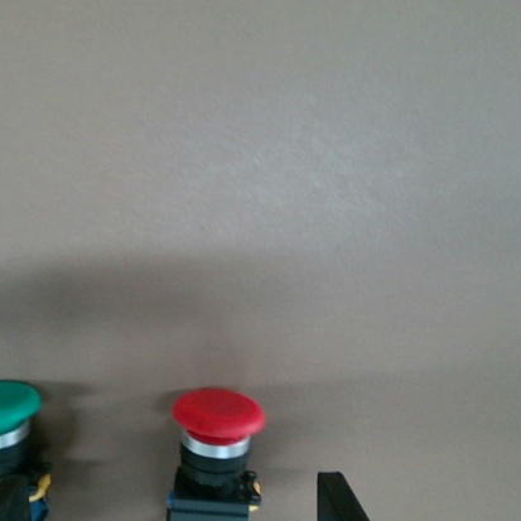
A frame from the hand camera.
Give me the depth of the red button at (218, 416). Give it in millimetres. 202
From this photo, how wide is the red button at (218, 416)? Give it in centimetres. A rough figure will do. 4
